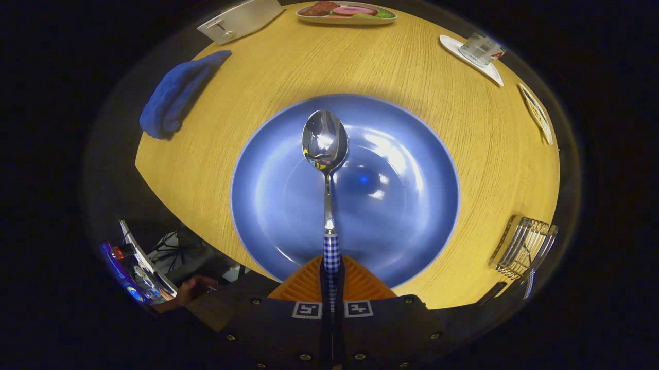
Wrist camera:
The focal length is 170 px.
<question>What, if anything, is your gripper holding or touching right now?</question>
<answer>My gripper is holding a metal spoon by its blue-and-white checked handle.</answer>
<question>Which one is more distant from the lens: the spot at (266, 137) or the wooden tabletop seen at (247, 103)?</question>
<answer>The wooden tabletop seen at (247, 103)</answer>
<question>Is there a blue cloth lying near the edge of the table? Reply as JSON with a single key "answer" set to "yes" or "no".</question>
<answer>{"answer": "yes"}</answer>
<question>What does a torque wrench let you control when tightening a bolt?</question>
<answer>How much turning force is applied</answer>
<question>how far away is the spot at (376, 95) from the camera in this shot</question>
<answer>14.6 centimetres</answer>
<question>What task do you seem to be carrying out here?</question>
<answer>I seem to be moving a spoon over a blue plate, perhaps to put it down or having just picked it up.</answer>
